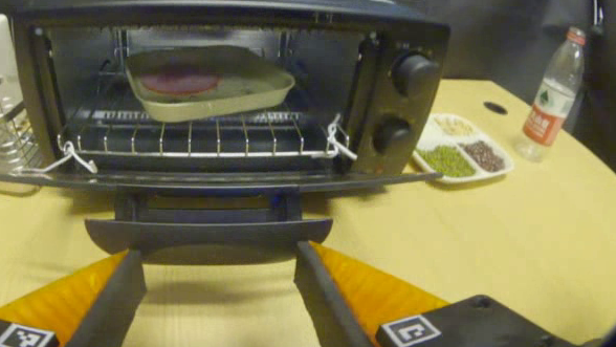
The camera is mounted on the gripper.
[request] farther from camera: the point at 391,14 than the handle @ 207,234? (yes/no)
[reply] yes
